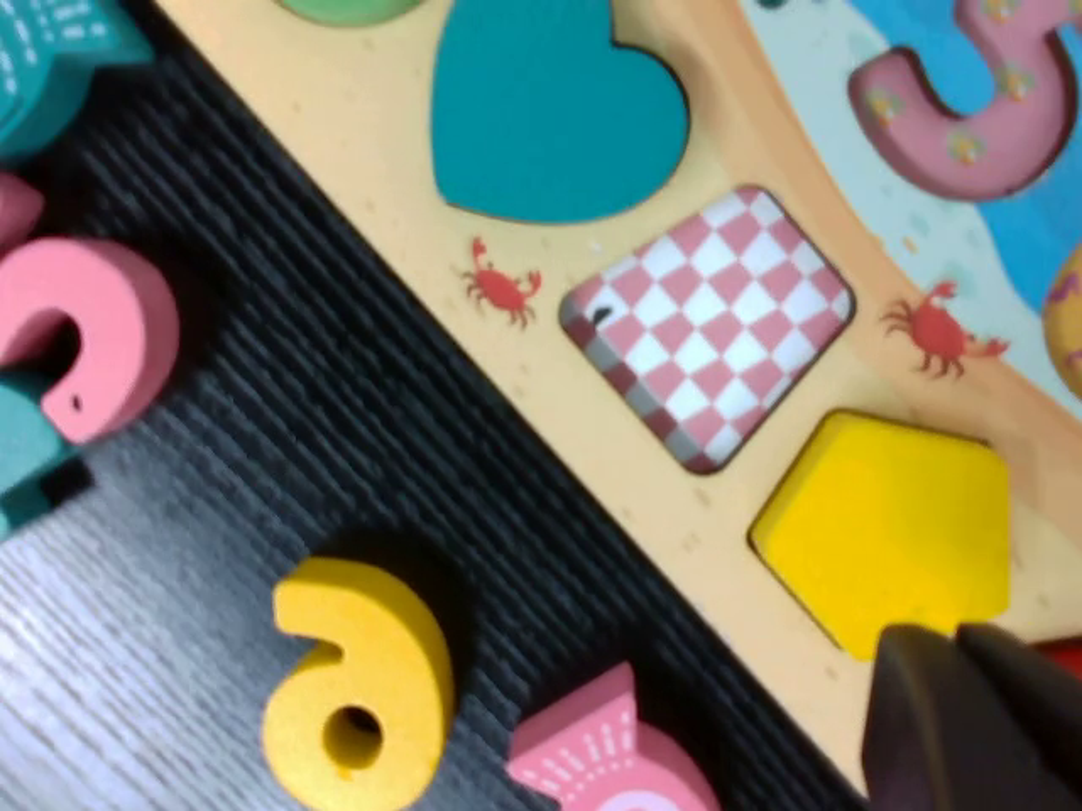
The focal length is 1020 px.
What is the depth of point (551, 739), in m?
0.156
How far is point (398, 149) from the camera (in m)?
0.144
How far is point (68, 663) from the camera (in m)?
0.169
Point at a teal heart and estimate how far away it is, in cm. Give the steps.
Location: (550, 112)
Edges: (431, 111), (687, 111)
Size in pixels = 687 - 431 = 256 px
Actual size ~ 3.4 cm
Distance from the camera = focal length * actual size / size in pixels = 1020 * 3.4 / 256 = 13.5 cm
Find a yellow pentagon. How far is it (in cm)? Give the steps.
Location: (888, 524)
Edges: (792, 467), (1004, 608)
Size in pixels = sqrt((1004 - 792)**2 + (608 - 467)**2) = 255 px
Actual size ~ 3.5 cm
Distance from the camera = focal length * actual size / size in pixels = 1020 * 3.5 / 255 = 14.0 cm
